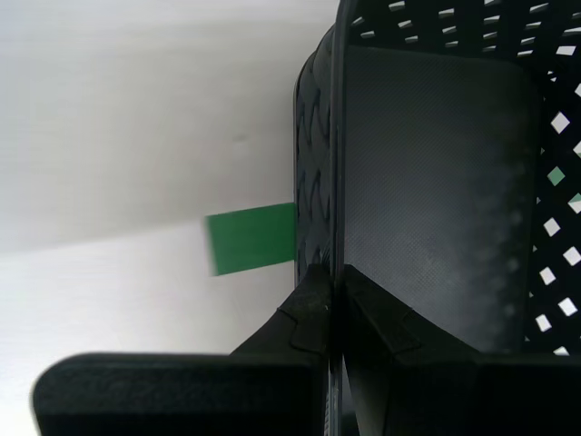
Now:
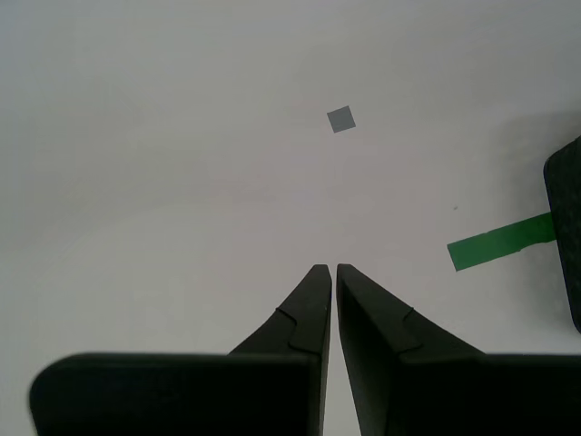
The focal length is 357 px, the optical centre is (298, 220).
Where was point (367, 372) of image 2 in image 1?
on the gripper
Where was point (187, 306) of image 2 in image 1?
out of view
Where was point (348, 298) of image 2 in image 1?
on the gripper
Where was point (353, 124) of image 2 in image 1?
out of view
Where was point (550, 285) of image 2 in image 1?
hidden
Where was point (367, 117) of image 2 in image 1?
out of view
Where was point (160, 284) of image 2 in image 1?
out of view
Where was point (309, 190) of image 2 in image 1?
out of view
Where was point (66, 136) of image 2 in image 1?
out of view
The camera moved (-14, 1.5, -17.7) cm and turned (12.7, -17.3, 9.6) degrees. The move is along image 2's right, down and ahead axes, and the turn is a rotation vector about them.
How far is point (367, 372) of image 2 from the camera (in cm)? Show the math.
Same point in image 1: it moves with the camera, so can't triangulate
Depth: about 7.3 cm
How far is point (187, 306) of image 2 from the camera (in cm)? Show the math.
Same point in image 1: out of view, so can't triangulate
Depth: about 33.4 cm
